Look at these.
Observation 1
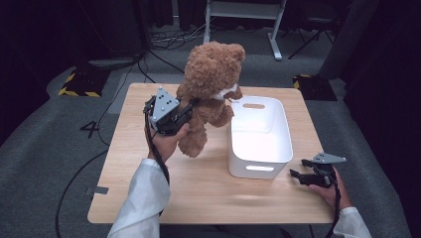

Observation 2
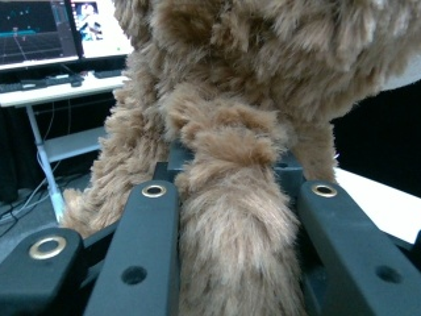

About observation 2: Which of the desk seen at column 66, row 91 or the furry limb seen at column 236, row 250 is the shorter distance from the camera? the furry limb
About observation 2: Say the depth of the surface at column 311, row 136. 10.1 cm
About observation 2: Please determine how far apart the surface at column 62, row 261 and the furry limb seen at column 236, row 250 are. 3.9 cm
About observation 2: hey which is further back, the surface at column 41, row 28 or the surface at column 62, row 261 the surface at column 41, row 28
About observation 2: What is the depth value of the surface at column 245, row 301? 7.0 cm
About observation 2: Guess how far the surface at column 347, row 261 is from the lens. 5.5 cm
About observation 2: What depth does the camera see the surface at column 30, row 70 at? 158.1 cm
